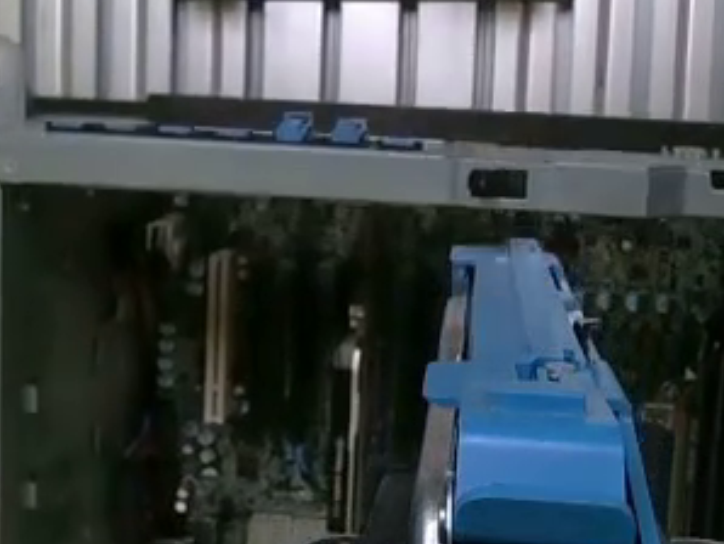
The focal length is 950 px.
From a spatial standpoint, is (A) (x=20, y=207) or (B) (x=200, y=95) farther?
(B) (x=200, y=95)

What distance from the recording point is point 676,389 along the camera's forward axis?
1.551ft

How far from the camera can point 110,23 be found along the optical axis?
0.492m

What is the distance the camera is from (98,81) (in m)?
0.498

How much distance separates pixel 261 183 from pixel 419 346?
0.602ft

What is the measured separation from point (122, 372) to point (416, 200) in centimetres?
21.4

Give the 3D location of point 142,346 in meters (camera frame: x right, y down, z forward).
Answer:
(-0.109, 0.036, 0.486)

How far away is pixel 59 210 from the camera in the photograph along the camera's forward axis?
1.262 ft

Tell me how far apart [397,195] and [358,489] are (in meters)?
0.187

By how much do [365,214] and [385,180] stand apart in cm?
15.7

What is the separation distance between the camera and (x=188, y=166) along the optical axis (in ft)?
1.067

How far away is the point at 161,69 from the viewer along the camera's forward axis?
1.618ft

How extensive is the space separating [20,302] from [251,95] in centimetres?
17.7

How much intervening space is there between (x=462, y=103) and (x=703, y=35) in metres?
0.126

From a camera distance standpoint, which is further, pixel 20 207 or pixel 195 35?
pixel 195 35

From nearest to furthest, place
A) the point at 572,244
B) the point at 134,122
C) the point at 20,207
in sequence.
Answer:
the point at 20,207 → the point at 572,244 → the point at 134,122

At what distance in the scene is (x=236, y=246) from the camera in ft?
1.589

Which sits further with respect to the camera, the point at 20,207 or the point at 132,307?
the point at 132,307

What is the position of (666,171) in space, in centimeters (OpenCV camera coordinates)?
(10.4, -3.4, 31.5)

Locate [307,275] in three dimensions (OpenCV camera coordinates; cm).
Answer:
(-2.7, 0.1, 48.5)

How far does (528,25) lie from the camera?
46.8 centimetres

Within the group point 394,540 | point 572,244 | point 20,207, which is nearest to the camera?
point 394,540

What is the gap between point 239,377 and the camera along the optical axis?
1.622 feet
